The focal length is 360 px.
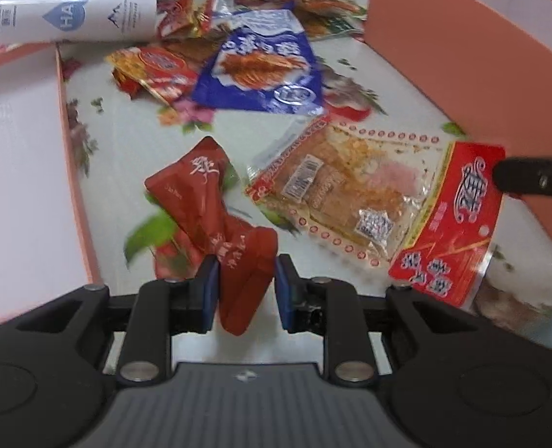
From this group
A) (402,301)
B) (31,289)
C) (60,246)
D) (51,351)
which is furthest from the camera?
(60,246)

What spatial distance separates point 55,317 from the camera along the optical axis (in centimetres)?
7.8

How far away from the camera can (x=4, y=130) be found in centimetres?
26.8

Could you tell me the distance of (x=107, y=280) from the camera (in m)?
0.203

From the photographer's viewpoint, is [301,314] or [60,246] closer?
[301,314]

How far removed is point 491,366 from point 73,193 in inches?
8.77

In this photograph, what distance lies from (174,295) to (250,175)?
0.161 meters

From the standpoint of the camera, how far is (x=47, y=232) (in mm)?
216

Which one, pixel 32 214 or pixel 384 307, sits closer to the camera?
pixel 384 307

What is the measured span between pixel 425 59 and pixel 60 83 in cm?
34.6

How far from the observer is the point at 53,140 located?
266mm

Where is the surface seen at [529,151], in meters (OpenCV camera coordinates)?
(0.200, -0.049, 0.232)

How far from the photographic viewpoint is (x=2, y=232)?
210 mm

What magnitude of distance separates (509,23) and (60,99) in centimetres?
36.7

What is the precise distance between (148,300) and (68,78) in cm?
34.4

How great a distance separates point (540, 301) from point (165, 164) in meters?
0.295

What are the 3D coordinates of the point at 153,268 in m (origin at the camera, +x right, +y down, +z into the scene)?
(-0.073, 0.028, 0.211)

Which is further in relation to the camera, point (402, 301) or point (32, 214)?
point (32, 214)

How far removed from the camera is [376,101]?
32.1cm

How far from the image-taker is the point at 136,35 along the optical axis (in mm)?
336

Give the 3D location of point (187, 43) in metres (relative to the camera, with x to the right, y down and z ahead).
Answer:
(-0.091, -0.186, 0.339)

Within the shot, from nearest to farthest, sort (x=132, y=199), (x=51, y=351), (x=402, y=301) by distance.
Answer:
(x=51, y=351), (x=402, y=301), (x=132, y=199)

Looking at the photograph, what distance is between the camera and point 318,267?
0.219 m
